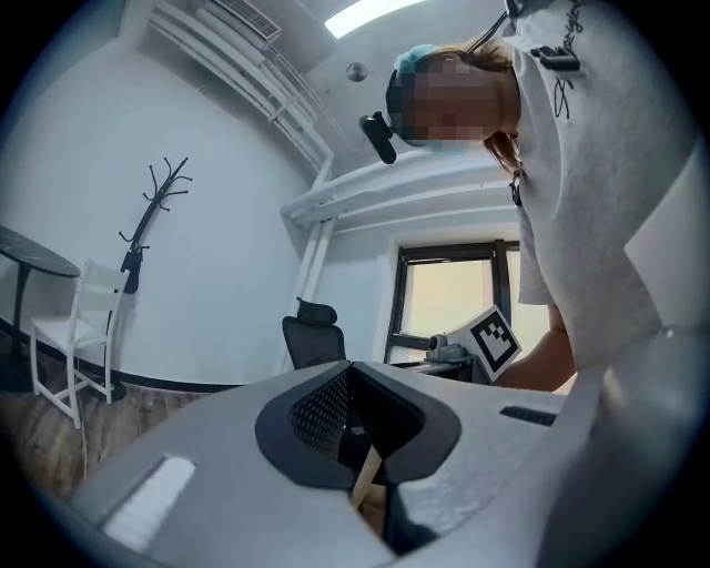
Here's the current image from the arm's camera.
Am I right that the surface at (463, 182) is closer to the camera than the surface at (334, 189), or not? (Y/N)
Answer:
Y
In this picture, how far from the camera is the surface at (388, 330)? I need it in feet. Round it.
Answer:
roughly 5 ft
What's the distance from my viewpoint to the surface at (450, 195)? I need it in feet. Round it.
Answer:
roughly 4 ft
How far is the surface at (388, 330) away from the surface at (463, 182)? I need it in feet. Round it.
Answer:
roughly 4 ft
